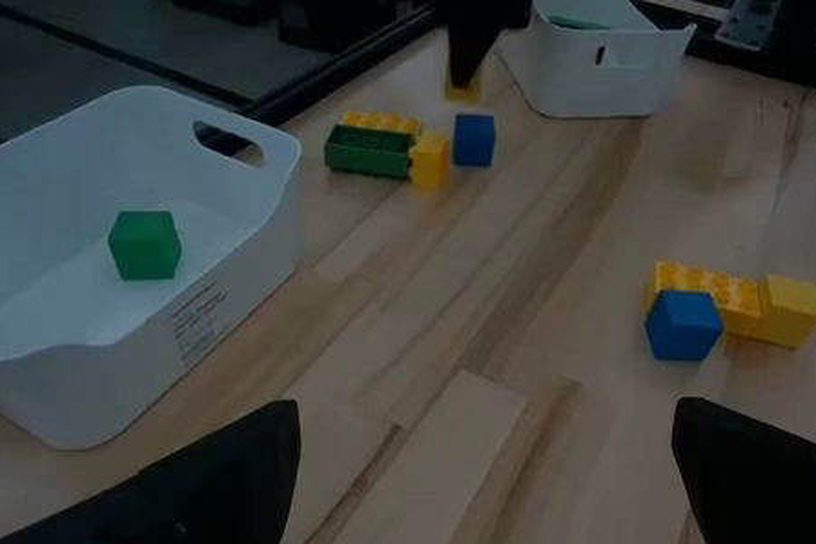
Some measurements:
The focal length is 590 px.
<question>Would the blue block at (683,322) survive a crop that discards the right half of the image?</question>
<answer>no</answer>
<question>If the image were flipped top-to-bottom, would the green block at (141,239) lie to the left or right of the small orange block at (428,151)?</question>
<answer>left</answer>
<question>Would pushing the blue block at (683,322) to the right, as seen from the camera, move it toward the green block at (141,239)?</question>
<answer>no</answer>
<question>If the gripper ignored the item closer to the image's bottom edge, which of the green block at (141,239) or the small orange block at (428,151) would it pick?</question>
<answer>the small orange block</answer>
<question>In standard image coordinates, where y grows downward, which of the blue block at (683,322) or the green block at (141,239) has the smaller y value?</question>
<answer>the green block</answer>
